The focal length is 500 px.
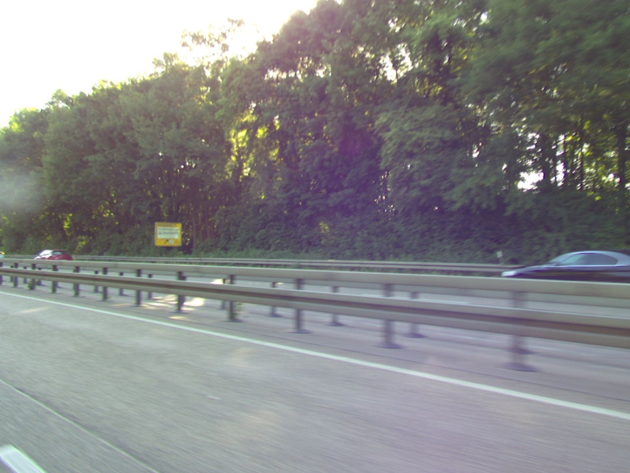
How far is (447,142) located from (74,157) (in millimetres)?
37957

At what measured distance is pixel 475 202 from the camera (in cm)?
2188

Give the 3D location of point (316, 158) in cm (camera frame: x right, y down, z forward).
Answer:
(17, -465, 3053)

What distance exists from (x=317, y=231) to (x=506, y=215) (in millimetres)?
14829

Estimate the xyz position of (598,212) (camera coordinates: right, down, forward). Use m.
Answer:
(12.47, -1.04, 20.85)

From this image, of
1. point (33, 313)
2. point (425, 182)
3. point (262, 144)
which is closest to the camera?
point (33, 313)

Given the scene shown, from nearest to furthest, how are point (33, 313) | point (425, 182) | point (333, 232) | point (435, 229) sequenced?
point (33, 313), point (425, 182), point (435, 229), point (333, 232)

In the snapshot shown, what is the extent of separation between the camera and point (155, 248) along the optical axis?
45606 millimetres

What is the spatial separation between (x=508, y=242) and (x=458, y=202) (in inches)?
137

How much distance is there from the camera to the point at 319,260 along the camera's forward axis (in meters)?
30.2

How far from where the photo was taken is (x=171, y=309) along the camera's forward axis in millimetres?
13347

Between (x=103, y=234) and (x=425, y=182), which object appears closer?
(x=425, y=182)

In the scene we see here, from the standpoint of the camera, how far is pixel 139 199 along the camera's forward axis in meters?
47.8

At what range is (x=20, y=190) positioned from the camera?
59870 millimetres

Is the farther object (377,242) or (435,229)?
(377,242)

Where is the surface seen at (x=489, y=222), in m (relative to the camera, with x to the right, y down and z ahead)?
(8.56, -0.67, 23.62)

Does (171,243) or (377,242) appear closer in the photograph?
(377,242)

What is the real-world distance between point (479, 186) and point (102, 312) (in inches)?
648

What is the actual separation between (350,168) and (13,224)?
61320 millimetres

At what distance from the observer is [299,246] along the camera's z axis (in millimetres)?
35518

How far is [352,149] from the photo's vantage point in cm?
3356

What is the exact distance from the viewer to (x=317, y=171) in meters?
30.8

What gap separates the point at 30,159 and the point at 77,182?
15617 millimetres
